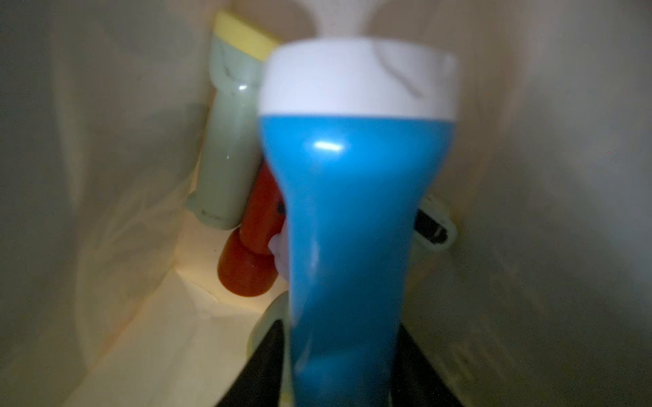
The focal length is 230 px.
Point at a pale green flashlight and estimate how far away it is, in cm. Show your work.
Location: (229, 158)
Endpoints: (215, 228), (249, 23)
Span in the image = √((249 − 215)² + (228 − 23)²) = 208 px
Real span ≈ 10.6 cm
Depth = focal length × real span / span in the image = 230 × 10.6 / 208 = 11.7 cm
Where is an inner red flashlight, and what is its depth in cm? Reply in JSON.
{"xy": [252, 253], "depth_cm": 14.7}
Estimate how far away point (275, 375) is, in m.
0.079
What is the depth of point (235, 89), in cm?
11.2
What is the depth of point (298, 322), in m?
0.074
